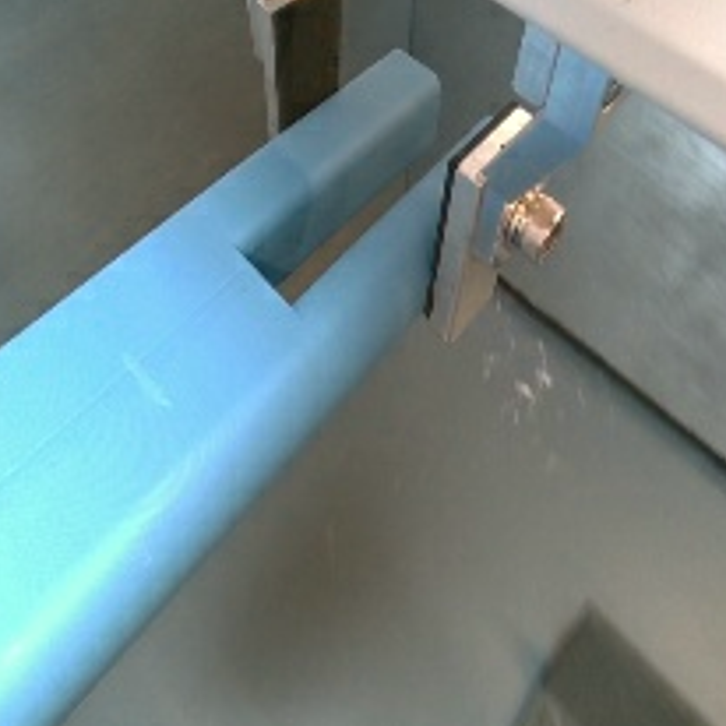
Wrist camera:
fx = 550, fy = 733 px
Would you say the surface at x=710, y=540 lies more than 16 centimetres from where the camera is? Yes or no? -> Yes.
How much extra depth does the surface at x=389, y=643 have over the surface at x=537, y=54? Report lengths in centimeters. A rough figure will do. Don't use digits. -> Nineteen centimetres.
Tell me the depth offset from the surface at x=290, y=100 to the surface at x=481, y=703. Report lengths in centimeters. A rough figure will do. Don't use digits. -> Thirteen centimetres.
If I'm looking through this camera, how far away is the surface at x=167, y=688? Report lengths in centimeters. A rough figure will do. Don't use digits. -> Twenty-eight centimetres.
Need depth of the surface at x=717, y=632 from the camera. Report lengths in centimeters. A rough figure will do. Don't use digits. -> Thirty centimetres.
